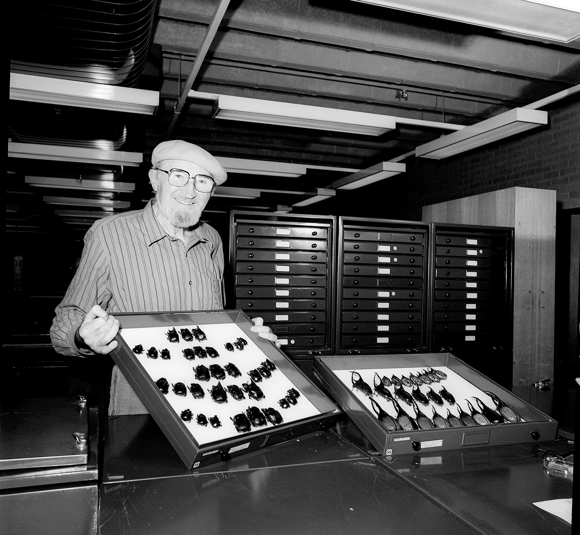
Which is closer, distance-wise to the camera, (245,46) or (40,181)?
(245,46)

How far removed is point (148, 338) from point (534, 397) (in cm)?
139

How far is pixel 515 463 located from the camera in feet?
3.84

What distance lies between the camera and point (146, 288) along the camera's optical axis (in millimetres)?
1685

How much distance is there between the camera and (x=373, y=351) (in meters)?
3.37

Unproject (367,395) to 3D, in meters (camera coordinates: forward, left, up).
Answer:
(1.42, -0.23, -0.39)

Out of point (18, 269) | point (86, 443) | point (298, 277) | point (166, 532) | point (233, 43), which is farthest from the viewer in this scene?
point (18, 269)

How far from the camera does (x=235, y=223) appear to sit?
9.95 feet

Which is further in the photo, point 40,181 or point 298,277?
point 40,181

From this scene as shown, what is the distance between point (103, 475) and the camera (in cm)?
102

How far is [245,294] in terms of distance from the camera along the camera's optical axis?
10.2 ft

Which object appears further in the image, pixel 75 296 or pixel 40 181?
pixel 40 181

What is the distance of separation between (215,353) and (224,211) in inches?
339

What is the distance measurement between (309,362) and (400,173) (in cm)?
541

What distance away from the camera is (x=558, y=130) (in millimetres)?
4621

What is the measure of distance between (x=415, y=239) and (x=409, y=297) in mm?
425

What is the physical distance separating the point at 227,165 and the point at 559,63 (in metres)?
3.30

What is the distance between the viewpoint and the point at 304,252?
3.18 m

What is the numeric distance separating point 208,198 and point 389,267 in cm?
187

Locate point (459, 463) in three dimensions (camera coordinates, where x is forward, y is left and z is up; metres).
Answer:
(1.16, -0.42, -0.49)

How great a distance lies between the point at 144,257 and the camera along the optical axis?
170cm

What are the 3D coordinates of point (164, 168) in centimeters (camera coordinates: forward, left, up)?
(172, 46, 37)

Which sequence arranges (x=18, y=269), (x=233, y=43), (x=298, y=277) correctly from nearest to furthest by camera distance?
(x=298, y=277), (x=233, y=43), (x=18, y=269)
